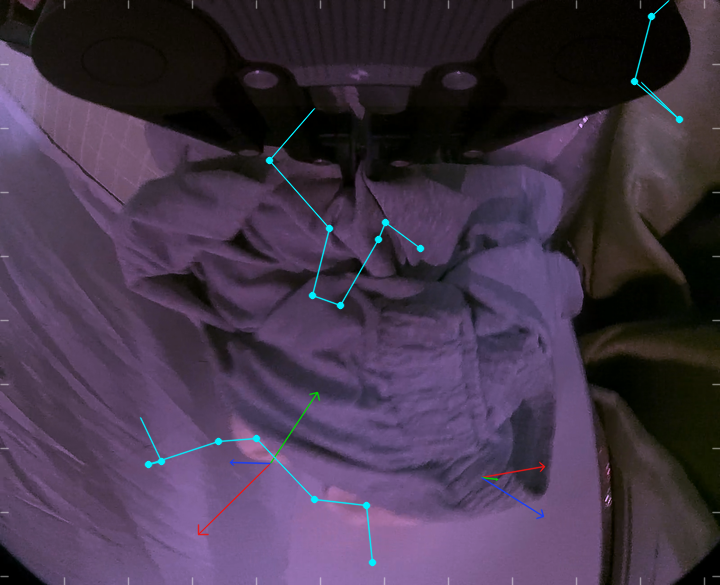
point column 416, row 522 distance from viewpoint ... 251 mm
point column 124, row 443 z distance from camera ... 256 mm
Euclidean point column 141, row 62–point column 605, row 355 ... 312 mm
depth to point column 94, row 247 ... 332 mm
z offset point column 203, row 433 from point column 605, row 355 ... 134 mm
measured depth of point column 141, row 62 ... 46 mm
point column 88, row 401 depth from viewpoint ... 245 mm
